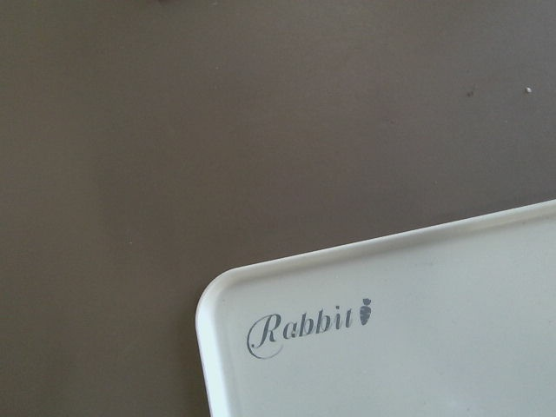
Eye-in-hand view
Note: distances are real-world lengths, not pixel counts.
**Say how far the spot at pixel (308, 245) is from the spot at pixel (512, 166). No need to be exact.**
6 inches

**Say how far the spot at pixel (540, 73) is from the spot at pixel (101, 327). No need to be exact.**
14 inches

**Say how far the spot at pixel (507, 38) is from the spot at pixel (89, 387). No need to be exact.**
15 inches

